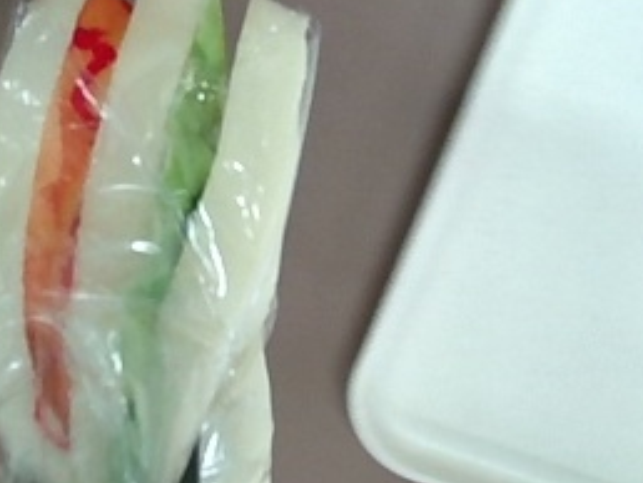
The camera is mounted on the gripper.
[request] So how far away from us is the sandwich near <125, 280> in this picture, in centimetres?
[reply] 12.8 centimetres from the camera.
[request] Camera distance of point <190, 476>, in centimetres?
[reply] Approximately 13.5 centimetres.
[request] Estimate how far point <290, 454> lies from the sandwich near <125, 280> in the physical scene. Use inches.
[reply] I'd say 9.8 inches.
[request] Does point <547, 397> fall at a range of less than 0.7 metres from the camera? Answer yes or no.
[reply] yes
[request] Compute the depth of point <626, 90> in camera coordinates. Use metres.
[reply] The camera is 0.312 metres from point <626, 90>.
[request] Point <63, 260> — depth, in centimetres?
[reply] 12.9 centimetres.
